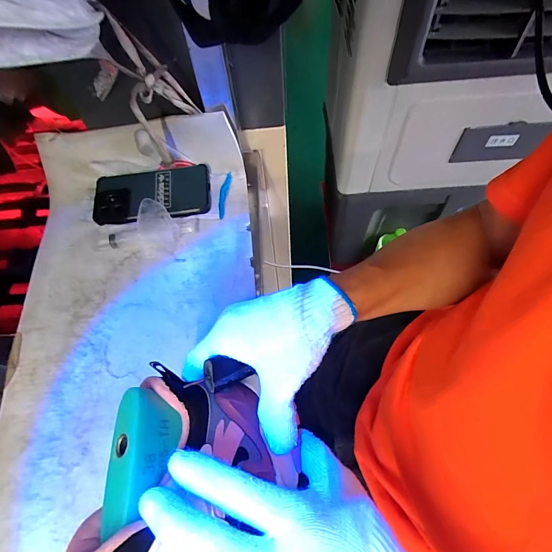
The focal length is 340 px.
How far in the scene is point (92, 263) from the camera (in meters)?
0.457

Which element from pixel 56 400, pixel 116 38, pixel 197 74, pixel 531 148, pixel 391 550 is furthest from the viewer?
pixel 531 148

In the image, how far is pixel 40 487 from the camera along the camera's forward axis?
1.107 feet

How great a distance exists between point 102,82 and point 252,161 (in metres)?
0.227

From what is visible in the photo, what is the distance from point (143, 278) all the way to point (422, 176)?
633 mm

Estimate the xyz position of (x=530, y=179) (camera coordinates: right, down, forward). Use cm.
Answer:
(21.2, -8.0, 28.4)

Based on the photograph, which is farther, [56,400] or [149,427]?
[56,400]

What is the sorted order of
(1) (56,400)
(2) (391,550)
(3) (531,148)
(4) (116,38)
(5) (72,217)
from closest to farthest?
(2) (391,550)
(4) (116,38)
(1) (56,400)
(5) (72,217)
(3) (531,148)

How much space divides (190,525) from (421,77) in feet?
2.120

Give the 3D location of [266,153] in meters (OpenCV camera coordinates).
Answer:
(-0.016, -0.205, 0.569)

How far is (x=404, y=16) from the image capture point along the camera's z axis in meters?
0.493

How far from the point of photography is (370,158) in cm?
70.6

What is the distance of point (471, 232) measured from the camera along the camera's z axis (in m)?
0.350

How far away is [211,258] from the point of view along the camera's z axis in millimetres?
455

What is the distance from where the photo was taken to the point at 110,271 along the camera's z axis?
1.488 feet

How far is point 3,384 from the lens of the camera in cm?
38.4

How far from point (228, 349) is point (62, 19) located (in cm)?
27.9

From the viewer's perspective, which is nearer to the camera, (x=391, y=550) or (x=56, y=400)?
(x=391, y=550)

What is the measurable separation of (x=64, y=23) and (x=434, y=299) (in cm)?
40.1

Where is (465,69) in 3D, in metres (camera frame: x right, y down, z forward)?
(0.299, -0.326, 0.538)

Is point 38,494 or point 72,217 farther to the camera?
point 72,217

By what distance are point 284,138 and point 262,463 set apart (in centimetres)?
46.6

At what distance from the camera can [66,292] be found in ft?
1.447
